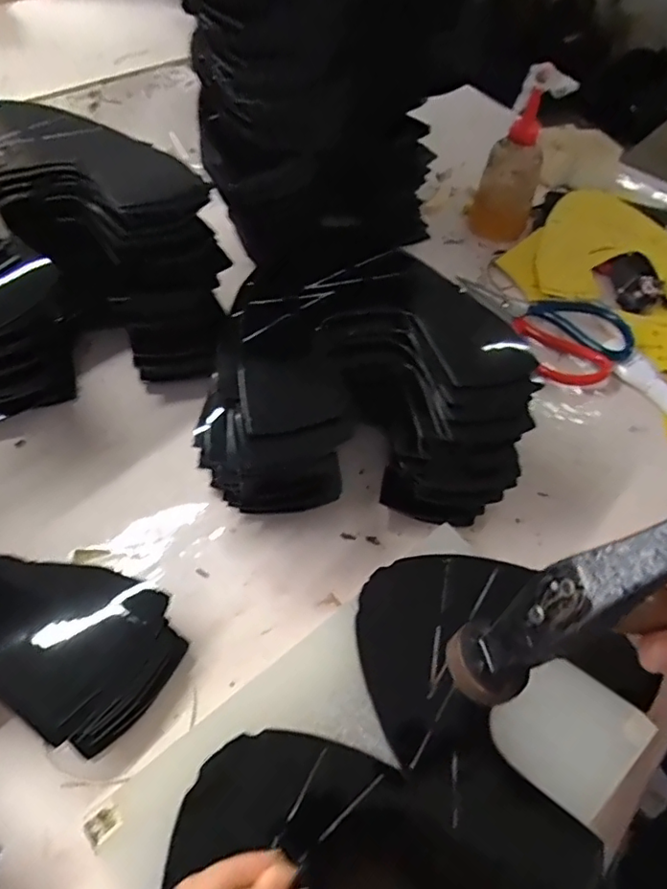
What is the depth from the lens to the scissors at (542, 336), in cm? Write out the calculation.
Opposite edges: (463, 289), (624, 321)
Real size across the line of sight ≈ 16.1 cm
Size in the image = sqrt((624 - 463)^2 + (321 - 289)^2) = 164 px
Focal length ≈ 550 px
Distance from the camera = focal length * real size / size in the image = 550 * 16.1 / 164 = 54.0 cm
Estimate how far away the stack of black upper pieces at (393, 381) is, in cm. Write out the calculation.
Opposite edges: (195, 428), (533, 428)
Real size across the line of sight ≈ 25.0 cm
Size in the image = 533 - 195 = 338 px
Distance from the camera = focal length * real size / size in the image = 550 * 25.0 / 338 = 40.7 cm
